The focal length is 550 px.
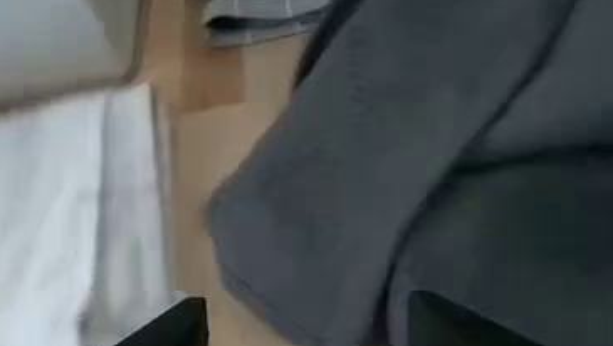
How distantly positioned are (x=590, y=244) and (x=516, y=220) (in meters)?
0.030

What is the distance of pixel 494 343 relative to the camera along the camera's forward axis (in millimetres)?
80

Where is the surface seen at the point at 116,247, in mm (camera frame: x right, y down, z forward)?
(-96, 38, 265)

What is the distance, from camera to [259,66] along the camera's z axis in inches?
13.89

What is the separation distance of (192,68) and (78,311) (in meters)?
0.187

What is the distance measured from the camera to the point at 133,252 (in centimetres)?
26.5

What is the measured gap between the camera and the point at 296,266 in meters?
0.235

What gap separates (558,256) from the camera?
0.225 metres

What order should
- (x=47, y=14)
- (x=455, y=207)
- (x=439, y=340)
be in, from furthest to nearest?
(x=47, y=14) → (x=455, y=207) → (x=439, y=340)

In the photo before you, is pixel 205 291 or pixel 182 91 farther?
pixel 182 91

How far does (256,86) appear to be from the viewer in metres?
0.343

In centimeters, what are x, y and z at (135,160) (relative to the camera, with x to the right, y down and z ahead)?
(-9.5, -0.7, 29.6)

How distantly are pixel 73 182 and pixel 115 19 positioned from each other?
0.137 meters

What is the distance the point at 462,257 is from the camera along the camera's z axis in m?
0.226

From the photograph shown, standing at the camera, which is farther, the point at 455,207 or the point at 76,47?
the point at 76,47

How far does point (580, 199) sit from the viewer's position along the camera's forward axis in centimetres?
23.4

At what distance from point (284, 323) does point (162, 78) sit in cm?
21.0

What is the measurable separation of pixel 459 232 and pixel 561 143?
5.6cm

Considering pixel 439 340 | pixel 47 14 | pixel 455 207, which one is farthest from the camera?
pixel 47 14

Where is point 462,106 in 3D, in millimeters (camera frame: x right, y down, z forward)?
(68, -28, 247)

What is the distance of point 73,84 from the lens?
37.5cm

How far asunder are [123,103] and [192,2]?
0.128 meters

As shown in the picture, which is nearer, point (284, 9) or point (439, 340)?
point (439, 340)
